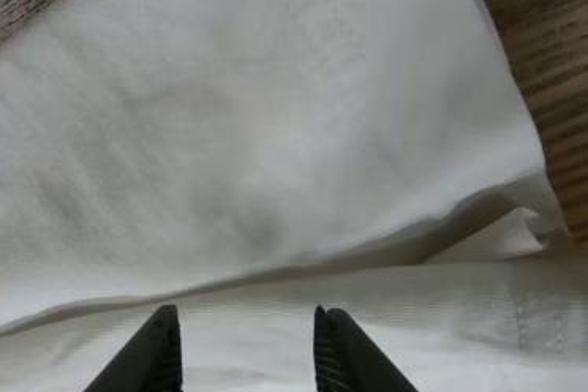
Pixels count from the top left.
(1) Quick one: lateral offset from the jaws to the white cloth at (244,128)?
Solution: left by 0.3 cm
(2) Determine the vertical component, in the gripper camera image, of the white cloth at (244,128)'s offset from the gripper's pointing line.
Solution: up by 2.7 cm
(3) How much farther forward along the gripper's pointing direction is the white cloth at (244,128) than the fingertips?
Solution: 3.2 cm
